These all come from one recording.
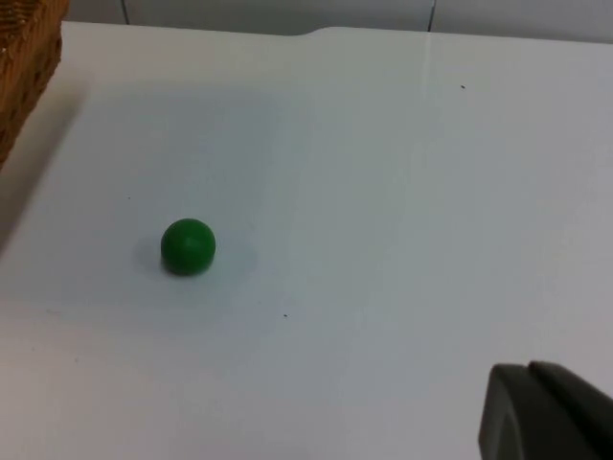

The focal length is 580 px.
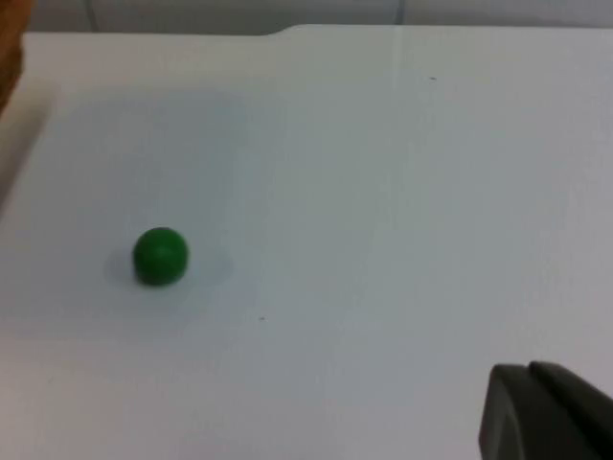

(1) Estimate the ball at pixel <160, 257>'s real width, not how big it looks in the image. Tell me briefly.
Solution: 42 millimeters or so.
